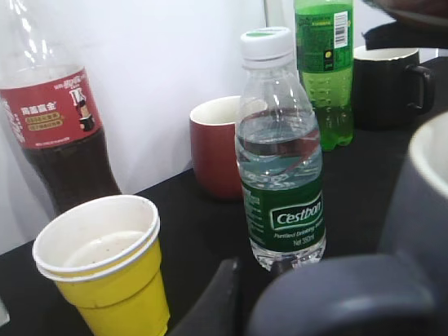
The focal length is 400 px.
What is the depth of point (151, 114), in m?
0.42
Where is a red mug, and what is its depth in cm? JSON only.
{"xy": [215, 146], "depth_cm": 36.3}
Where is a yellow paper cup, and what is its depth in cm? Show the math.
Location: (109, 278)
Edge pixels: (54, 284), (161, 272)
Size in pixels = sqrt((161 - 54)^2 + (284 - 272)^2) = 108 px
True size ≈ 5.9 cm
Depth = focal length * true size / size in pixels = 400 * 5.9 / 108 = 21.9 cm
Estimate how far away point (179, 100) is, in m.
0.43
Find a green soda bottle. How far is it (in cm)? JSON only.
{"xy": [323, 66], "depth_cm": 41.6}
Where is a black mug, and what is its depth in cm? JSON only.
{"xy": [390, 81], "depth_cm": 46.3}
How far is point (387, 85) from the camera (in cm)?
46.5
